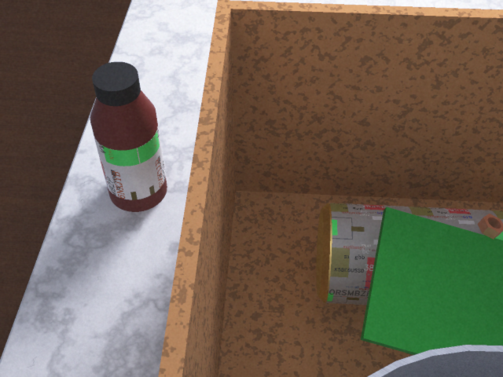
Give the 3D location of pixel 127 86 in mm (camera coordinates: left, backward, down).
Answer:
(80, -422, -66)

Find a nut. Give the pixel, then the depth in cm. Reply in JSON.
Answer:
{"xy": [490, 226], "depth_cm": 39.0}

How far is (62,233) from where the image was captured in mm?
489

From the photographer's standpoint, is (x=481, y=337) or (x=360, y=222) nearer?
(x=481, y=337)

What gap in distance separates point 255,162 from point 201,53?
187mm

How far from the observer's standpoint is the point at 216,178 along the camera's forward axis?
13.40 inches

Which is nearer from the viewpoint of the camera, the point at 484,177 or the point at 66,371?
the point at 66,371

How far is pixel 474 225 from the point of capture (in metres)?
0.41

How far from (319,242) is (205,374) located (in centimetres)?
14.3

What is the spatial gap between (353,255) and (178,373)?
0.615 ft

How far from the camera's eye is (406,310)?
0.37 meters

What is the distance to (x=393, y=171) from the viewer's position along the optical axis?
1.590 feet

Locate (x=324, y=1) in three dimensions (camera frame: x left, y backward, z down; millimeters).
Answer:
(-76, -683, -196)

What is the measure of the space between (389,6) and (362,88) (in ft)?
0.19

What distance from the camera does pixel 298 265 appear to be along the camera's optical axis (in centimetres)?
46.7

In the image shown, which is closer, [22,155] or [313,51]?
[313,51]

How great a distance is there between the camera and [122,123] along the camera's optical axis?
0.44 meters

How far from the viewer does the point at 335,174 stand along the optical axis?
49.1 cm
